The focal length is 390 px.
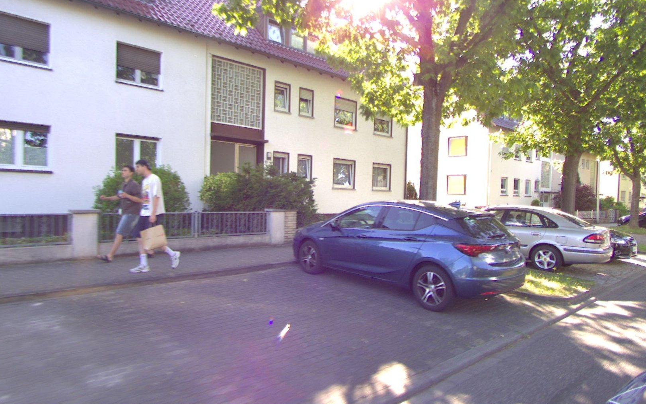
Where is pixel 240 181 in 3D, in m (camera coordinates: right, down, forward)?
(-2.50, -0.59, 11.91)

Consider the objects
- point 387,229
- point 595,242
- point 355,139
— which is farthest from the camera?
point 355,139

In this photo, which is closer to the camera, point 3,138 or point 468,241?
point 468,241

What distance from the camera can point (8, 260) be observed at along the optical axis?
6.51m

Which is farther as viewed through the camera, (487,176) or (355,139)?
(487,176)

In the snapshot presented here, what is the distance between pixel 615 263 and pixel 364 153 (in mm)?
11542

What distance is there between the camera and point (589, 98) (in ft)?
45.9

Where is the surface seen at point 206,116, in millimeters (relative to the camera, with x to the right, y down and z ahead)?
(-4232, -2977, 14163)

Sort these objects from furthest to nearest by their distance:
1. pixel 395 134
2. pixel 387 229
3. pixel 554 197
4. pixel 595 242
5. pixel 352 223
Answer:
pixel 554 197 → pixel 395 134 → pixel 595 242 → pixel 352 223 → pixel 387 229

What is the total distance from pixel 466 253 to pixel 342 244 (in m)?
2.20

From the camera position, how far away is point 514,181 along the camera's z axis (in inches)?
1233

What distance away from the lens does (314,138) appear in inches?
697

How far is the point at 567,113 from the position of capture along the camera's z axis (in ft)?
48.2

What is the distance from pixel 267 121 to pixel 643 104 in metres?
12.9

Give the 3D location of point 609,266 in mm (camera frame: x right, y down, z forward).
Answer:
(7004, 1518, 10019)

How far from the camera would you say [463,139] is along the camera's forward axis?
98.9ft

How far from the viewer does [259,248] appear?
9.31 meters

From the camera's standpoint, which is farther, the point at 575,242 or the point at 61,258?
the point at 575,242

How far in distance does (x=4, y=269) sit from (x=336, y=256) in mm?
5444

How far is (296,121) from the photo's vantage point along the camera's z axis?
17.0 m

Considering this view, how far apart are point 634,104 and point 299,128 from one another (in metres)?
11.7

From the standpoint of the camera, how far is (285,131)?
16.6 m

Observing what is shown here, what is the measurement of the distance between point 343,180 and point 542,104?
875 centimetres
